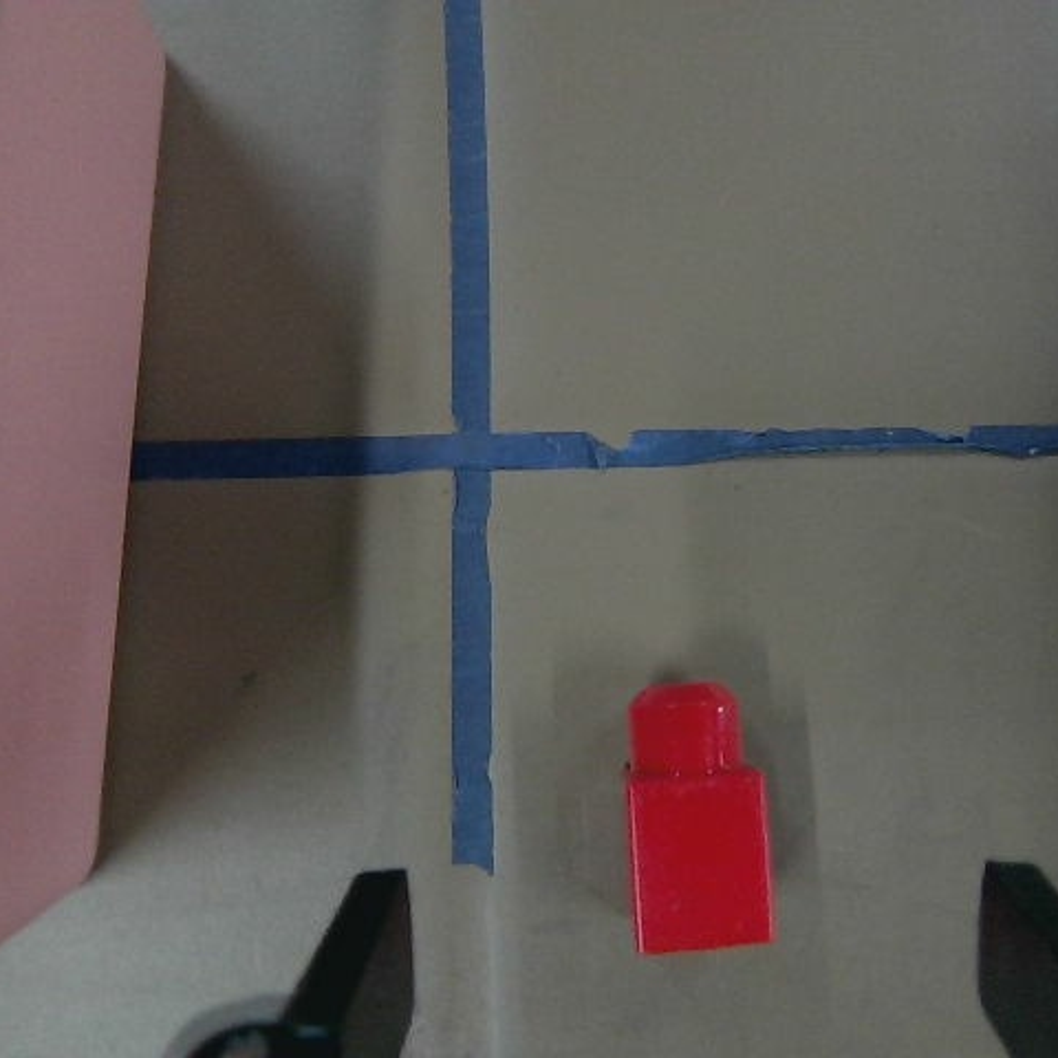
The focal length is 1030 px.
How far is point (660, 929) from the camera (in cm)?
22.7
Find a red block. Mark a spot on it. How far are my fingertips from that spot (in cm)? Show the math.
Where the fingertips would meet: pixel (690, 898), depth ≈ 16.0 cm
Red block: pixel (702, 860), depth ≈ 22.9 cm
Forward = object depth − fingertip depth = 22.9 − 16.0 = 6.9 cm
Right of the fingertips ≈ 0.8 cm
Down from the fingertips ≈ 1.6 cm
Total distance = √(forward² + right² + down²) = √(6.9² + 0.8² + 1.6²) = 7.1 cm
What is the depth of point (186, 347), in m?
0.27
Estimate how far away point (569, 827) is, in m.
0.26
